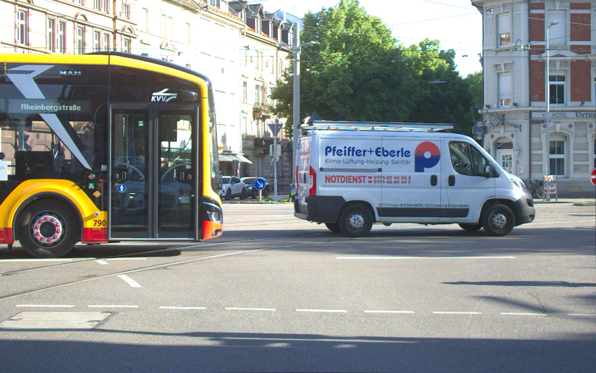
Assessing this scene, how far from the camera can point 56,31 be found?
212 ft

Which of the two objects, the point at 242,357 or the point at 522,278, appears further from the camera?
the point at 522,278

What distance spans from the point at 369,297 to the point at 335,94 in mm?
55774

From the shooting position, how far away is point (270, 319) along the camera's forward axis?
33.7 ft

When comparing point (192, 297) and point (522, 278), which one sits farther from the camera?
point (522, 278)

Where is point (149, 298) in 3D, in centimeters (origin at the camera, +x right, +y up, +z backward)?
(-160, -126, -1165)

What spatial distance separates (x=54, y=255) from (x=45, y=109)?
2365 mm

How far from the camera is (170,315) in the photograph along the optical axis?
10.5 m

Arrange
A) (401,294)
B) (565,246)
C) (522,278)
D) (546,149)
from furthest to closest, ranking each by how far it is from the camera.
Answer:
(546,149), (565,246), (522,278), (401,294)

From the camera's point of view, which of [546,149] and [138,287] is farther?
[546,149]

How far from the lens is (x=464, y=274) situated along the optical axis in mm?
14784

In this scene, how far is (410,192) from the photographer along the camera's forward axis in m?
21.6

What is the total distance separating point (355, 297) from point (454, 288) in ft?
5.33

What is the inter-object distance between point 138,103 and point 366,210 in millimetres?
6440

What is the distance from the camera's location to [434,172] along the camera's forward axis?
71.2 ft

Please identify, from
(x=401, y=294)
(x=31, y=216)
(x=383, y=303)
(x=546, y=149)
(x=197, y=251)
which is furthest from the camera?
(x=546, y=149)

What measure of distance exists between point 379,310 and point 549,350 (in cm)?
244

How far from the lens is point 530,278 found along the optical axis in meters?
14.2

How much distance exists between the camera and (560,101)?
57687mm

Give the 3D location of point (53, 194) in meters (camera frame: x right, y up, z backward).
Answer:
(-3.77, -0.18, -16.53)

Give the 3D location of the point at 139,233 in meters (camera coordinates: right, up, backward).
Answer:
(-2.47, -0.80, -16.80)

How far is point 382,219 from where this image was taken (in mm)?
21539

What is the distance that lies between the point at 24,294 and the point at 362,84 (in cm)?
5852
